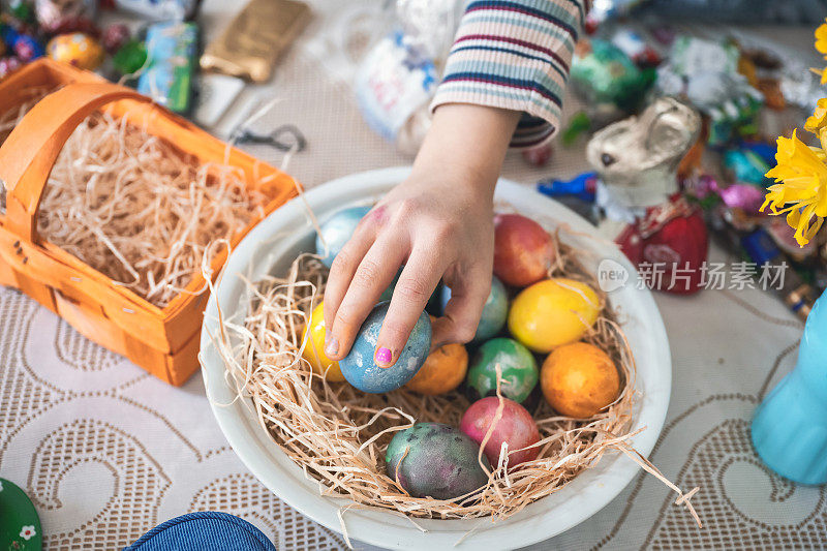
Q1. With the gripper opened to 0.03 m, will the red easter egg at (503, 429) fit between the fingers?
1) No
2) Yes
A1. 1)

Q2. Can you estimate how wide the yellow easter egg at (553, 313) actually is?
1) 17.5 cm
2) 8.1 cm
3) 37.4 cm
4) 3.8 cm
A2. 4)

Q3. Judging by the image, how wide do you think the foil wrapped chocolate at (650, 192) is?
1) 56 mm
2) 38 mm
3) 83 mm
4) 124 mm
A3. 1)

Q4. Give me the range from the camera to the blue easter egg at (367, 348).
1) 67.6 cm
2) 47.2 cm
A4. 2)

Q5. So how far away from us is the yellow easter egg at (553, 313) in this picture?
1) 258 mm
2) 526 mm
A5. 2)

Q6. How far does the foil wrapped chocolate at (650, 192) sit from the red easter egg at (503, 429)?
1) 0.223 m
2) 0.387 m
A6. 1)

